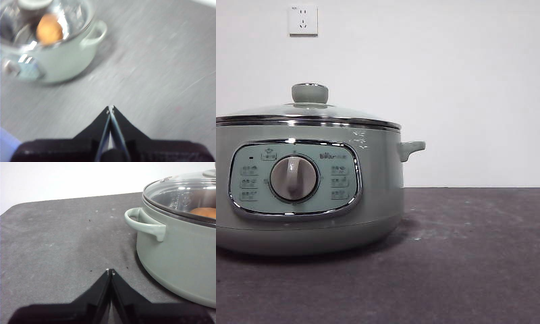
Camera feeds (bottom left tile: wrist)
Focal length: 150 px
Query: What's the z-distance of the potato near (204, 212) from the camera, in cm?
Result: Roughly 28.0 centimeters
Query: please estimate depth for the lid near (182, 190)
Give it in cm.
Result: Roughly 30.5 centimeters
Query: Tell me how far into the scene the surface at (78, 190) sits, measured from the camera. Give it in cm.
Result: Roughly 71.9 centimeters
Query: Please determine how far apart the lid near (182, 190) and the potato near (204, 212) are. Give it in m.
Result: Roughly 0.062 meters
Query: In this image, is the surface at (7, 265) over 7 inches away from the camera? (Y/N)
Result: Y
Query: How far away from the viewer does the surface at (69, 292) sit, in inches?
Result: Roughly 10.5 inches
